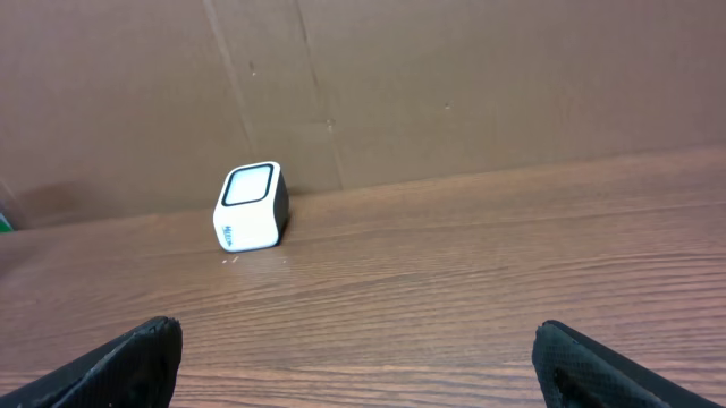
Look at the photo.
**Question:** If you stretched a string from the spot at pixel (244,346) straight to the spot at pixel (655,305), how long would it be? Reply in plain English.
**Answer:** Straight line: 36 cm.

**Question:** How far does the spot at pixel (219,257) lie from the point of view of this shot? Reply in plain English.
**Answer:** Its depth is about 52 cm.

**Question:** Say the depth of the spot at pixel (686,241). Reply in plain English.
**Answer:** Around 36 cm.

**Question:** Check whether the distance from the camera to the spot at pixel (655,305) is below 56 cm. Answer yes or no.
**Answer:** Yes

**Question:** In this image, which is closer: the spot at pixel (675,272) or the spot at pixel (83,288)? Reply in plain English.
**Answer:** It looks like the spot at pixel (675,272) is nearer.

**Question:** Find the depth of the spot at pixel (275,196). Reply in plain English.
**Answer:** I'd say 52 cm.

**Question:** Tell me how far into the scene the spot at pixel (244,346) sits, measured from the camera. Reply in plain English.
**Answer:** Around 36 cm.

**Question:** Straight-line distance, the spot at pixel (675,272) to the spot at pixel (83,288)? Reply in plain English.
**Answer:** 71 cm or so.

